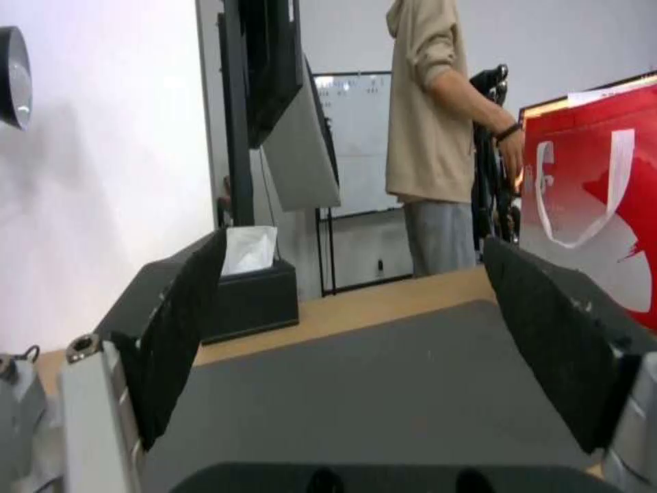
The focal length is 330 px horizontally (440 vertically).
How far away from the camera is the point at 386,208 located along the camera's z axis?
3.119 m

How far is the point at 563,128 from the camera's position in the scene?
0.523 metres

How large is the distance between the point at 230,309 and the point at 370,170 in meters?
2.550

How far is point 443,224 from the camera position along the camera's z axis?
135.1 centimetres

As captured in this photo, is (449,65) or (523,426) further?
(449,65)

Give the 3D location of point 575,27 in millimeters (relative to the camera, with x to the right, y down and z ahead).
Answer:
(2745, -1836, 3713)

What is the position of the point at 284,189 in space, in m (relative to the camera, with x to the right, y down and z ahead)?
(-0.295, -0.279, 2.168)

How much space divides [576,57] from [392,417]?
465.3 centimetres

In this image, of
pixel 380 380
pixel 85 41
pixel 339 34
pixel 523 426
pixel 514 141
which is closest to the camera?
pixel 523 426

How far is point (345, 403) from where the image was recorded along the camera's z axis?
437mm

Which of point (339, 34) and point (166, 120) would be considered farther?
point (339, 34)

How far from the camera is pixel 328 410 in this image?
0.429m

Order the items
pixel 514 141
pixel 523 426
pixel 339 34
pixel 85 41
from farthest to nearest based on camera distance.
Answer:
pixel 339 34, pixel 514 141, pixel 85 41, pixel 523 426

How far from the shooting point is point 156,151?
75.5cm

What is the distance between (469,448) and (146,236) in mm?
733

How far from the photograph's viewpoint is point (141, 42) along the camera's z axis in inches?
28.59

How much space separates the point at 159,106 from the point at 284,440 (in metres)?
0.636

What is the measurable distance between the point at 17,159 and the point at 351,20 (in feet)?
9.381

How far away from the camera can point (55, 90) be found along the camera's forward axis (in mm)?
697

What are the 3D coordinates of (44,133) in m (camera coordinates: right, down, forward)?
(-0.610, -0.181, 0.700)

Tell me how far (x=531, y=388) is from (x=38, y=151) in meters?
0.966

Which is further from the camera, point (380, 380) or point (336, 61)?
point (336, 61)

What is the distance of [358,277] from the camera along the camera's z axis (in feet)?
10.974
